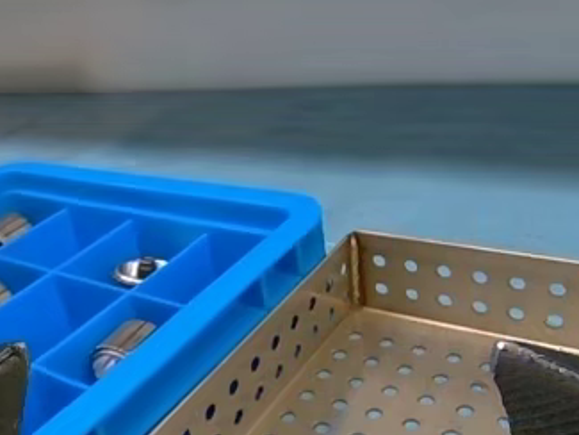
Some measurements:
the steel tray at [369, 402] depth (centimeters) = 27.8
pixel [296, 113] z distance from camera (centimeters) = 58.8
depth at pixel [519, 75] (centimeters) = 56.4
